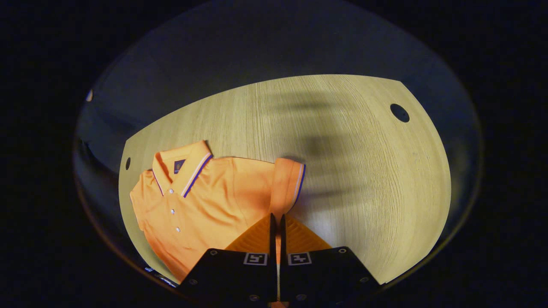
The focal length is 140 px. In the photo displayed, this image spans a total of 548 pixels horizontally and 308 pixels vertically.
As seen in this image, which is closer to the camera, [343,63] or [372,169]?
[372,169]

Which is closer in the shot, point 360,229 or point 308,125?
point 360,229

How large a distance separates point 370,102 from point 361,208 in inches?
8.64

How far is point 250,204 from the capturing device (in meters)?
0.182

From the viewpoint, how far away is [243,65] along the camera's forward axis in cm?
20.4

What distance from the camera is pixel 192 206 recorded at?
0.193m

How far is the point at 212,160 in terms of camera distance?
8.44 inches

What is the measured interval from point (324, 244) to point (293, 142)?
15.9 centimetres

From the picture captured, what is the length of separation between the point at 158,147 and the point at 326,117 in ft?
1.272

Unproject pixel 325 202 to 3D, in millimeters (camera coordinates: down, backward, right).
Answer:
(68, -163, 67)

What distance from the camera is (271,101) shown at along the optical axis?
237mm

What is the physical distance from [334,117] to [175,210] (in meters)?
0.343

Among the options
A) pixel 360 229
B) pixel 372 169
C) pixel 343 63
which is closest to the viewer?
pixel 360 229

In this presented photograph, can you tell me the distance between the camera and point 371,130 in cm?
18.4

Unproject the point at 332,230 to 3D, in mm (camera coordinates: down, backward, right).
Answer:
(110, -147, 76)

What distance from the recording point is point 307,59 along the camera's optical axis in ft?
0.648

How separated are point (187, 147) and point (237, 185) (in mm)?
140

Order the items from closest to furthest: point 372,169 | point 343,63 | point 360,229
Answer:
point 360,229 < point 372,169 < point 343,63

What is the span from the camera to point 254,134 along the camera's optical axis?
217 mm

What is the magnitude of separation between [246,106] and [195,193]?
203 mm

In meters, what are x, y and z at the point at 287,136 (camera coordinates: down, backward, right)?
(-0.036, -0.206, 0.020)

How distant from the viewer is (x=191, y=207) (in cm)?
19.2

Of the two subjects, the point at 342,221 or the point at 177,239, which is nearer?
the point at 342,221
